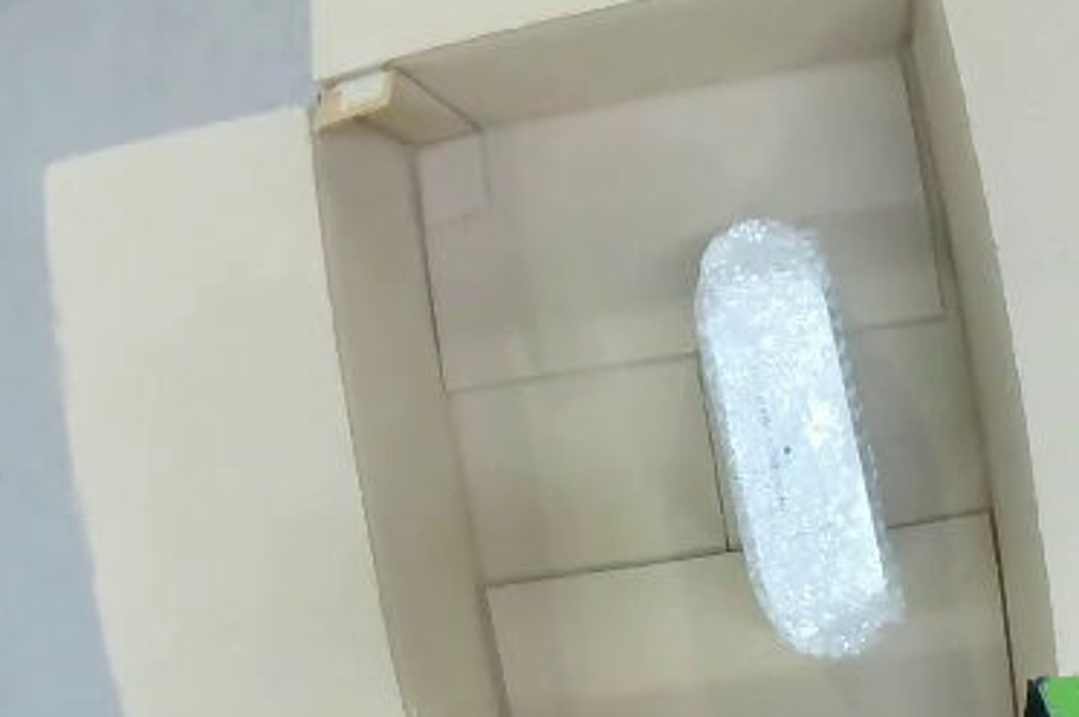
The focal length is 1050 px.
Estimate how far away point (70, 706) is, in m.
1.500
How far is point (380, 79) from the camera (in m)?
0.383
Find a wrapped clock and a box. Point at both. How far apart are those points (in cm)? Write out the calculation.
Wrapped clock: pixel (791, 435), depth ≈ 39.3 cm
Box: pixel (215, 484), depth ≈ 39.0 cm
Difference across the image ≈ 22.8 cm
Depth difference = 39.3 − 39.0 = 0.3 cm
Distance = √(difference across the image² + depth difference²) = √(22.8² + 0.3²) = 22.8 cm
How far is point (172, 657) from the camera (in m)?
0.387
